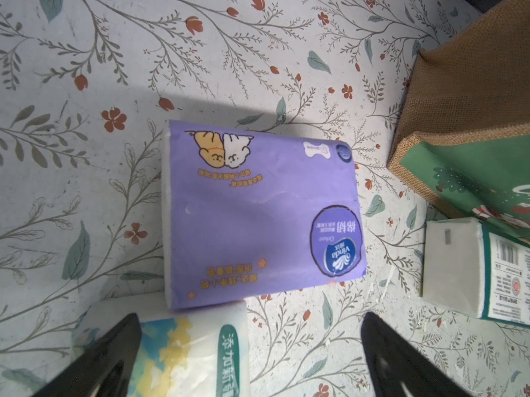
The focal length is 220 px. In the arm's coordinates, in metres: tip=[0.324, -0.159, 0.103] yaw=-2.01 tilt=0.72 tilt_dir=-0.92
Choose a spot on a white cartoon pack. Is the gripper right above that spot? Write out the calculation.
White cartoon pack: at (186, 353)
Going straight down, the gripper lands at: (228, 303)
Gap right in the picture ≈ -0.022 m
Gap up in the picture ≈ -0.019 m
Picture right, in the arm's axes = (cos(yaw), sin(yaw)) = (cos(-2.01), sin(-2.01)) = (-0.425, -0.905)
Picture up, in the arm's axes = (-sin(yaw), cos(yaw)) = (0.905, -0.425)
Move = gap right × picture right + gap up × picture up = -0.022 × (-0.425, -0.905) + (-0.019) × (0.905, -0.425) = (-0.008, 0.028) m
Target = tip + move = (0.324, -0.159) + (-0.008, 0.028) = (0.316, -0.131) m
Length of the move = √((-0.008)² + 0.028²) = 0.029 m
Lined up (within 0.02 m)? 0.029 ≥ 0.02, so no
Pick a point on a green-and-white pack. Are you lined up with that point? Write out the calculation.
Green-and-white pack: at (482, 271)
Going straight down, the gripper lands at: (228, 303)
Gap right in the picture ≈ 0.256 m
Gap up in the picture ≈ 0.001 m
Picture right, in the arm's axes = (cos(yaw), sin(yaw)) = (cos(-2.01), sin(-2.01)) = (-0.425, -0.905)
Picture up, in the arm's axes = (-sin(yaw), cos(yaw)) = (0.905, -0.425)
Move = gap right × picture right + gap up × picture up = 0.256 × (-0.425, -0.905) + 0.001 × (0.905, -0.425) = (-0.108, -0.232) m
Target = tip + move = (0.324, -0.159) + (-0.108, -0.232) = (0.216, -0.391) m
Length of the move = √((-0.108)² + (-0.232)²) = 0.256 m
Lined up (within 0.02 m)? 0.256 ≥ 0.02, so no
